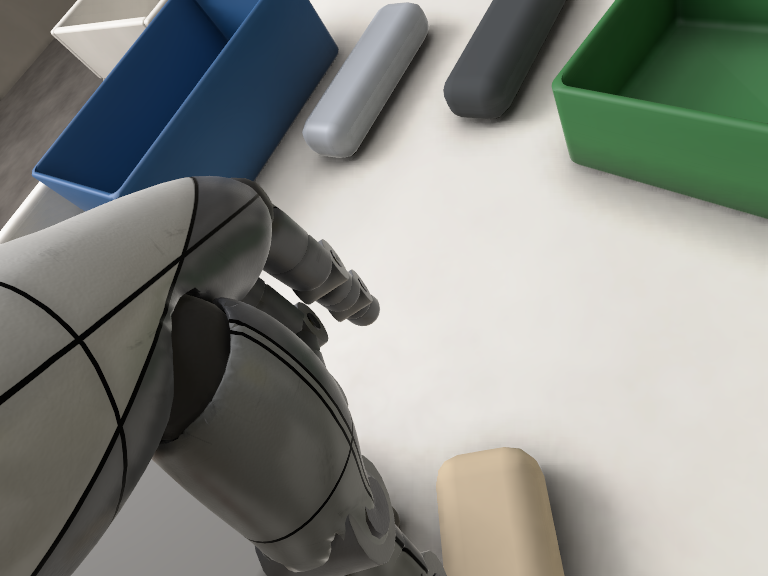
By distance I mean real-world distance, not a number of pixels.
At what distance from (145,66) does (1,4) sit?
4531mm

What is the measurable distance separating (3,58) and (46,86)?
68.4 cm

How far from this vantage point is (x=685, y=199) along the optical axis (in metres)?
0.41

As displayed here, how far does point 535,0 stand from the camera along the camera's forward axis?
532 millimetres

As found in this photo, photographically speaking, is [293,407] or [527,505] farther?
[527,505]

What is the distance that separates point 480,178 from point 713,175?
0.658 ft

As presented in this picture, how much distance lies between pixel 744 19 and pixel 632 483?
0.40 meters

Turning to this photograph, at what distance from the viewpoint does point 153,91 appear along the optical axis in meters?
0.78

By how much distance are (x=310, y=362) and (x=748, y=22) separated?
0.53 meters

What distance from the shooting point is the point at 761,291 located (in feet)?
1.17

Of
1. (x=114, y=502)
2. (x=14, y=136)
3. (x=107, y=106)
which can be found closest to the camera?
(x=114, y=502)

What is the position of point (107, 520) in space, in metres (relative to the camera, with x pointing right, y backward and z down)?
(-0.034, -0.065, 0.029)

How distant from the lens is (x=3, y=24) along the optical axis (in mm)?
4062

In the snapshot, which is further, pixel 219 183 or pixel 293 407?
pixel 219 183

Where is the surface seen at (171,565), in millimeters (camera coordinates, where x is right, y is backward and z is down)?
(-127, -316, 166)

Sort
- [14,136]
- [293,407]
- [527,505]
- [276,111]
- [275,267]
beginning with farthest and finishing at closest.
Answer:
[14,136] → [276,111] → [527,505] → [275,267] → [293,407]

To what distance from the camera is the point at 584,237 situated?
0.43m

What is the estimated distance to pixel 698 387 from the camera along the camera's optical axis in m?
0.34

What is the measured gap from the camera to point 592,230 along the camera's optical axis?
1.423 ft

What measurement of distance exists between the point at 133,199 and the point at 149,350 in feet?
0.13

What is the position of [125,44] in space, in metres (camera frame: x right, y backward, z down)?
(-0.825, -1.692, -0.777)

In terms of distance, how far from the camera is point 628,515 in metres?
0.33

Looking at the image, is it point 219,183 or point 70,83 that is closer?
point 219,183
